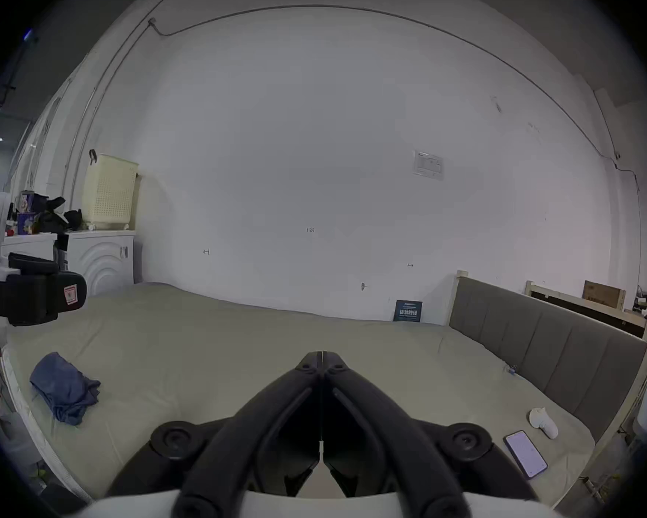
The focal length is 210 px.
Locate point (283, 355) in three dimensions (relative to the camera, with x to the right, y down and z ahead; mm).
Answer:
(-140, 334, 675)

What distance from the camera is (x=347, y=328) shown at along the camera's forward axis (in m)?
1.000

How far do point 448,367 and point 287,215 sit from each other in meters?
1.075

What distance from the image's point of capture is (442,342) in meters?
0.852

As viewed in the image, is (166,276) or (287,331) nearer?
(287,331)

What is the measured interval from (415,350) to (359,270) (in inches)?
21.39

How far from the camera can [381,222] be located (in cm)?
115.5

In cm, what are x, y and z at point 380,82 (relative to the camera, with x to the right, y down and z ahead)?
(38.8, -120.2, 106.6)

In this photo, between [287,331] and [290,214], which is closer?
[287,331]

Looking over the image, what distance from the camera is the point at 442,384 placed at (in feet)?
1.737

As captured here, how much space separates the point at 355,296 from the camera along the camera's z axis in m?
1.190

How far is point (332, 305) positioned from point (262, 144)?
41.54 inches

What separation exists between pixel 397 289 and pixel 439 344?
0.430m

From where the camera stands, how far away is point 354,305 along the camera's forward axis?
1194 millimetres

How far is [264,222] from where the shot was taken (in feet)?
3.824

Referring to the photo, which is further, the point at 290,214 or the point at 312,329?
the point at 290,214

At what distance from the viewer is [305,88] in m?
1.086

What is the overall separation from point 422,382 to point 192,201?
4.998ft

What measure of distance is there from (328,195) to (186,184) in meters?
0.951

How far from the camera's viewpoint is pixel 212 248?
1.182 meters

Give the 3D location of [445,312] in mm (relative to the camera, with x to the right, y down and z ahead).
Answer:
(785, 342, 1183)
